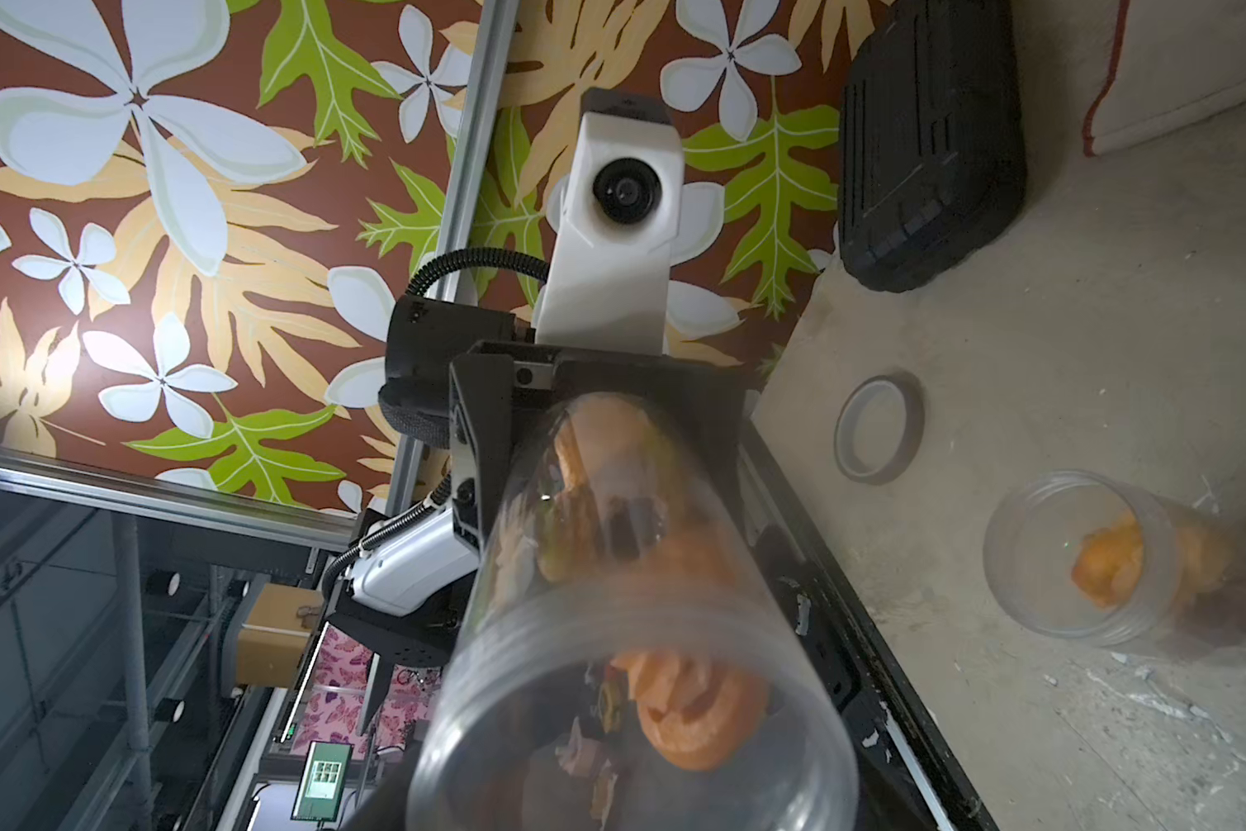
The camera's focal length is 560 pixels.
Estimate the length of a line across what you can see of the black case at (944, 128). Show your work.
Actual size: about 16.0 cm
Endpoints: (840, 128), (1020, 128)
Size in pixels = 1020 - 840 = 180 px
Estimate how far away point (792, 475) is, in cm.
61.5
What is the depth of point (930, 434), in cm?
44.8
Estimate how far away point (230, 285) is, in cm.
59.6
